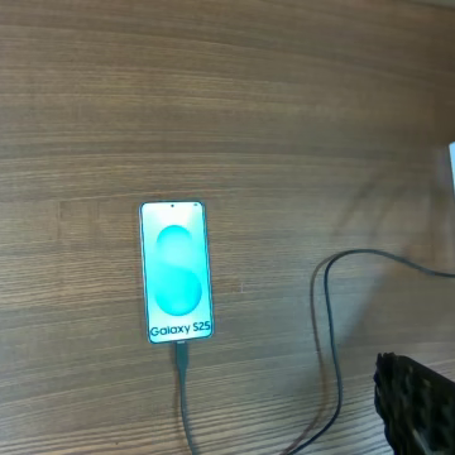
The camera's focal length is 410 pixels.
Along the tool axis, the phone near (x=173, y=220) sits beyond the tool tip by 32.5 cm.
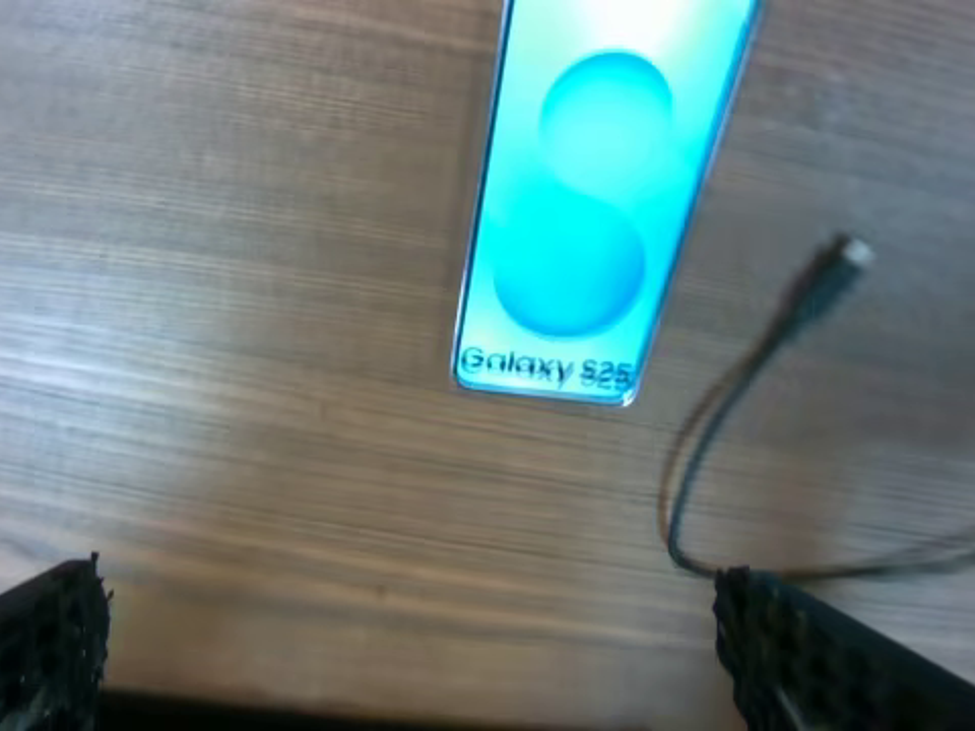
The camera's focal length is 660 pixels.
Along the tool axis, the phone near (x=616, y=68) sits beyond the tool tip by 14.0 cm.
